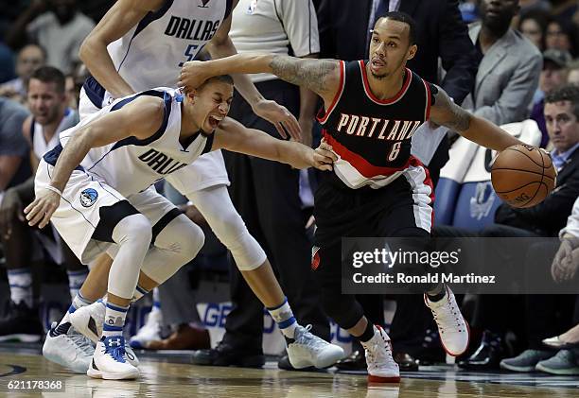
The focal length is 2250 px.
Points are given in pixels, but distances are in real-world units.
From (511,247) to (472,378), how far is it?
5.76 feet

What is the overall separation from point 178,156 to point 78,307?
131cm

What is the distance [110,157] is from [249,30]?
220cm

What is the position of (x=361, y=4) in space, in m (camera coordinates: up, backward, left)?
(1.22, -14.16, -0.45)

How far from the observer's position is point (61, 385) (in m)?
11.0

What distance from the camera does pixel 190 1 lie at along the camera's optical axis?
484 inches

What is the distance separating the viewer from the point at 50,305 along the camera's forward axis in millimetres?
19234

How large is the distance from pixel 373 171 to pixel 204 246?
17.2 ft

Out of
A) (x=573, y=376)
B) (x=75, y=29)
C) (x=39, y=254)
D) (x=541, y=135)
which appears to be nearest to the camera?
(x=573, y=376)

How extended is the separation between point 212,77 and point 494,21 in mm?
5138

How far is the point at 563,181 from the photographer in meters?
14.3

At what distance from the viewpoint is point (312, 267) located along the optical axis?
12.2 m

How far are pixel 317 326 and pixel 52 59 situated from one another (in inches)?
483

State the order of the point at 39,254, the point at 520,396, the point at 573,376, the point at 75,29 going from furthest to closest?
1. the point at 75,29
2. the point at 39,254
3. the point at 573,376
4. the point at 520,396

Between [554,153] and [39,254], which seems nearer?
[554,153]

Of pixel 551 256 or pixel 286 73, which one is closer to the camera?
pixel 286 73

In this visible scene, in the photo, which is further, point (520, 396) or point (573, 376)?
point (573, 376)

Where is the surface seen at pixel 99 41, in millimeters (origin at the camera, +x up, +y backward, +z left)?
(834, -11898, 1001)

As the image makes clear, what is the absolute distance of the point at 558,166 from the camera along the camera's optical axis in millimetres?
14547

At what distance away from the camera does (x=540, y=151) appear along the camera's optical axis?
11742 millimetres

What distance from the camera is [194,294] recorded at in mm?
17562

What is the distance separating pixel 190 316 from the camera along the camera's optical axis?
16.9 m

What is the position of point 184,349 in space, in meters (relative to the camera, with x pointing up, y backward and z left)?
(-1.12, -16.81, 0.79)
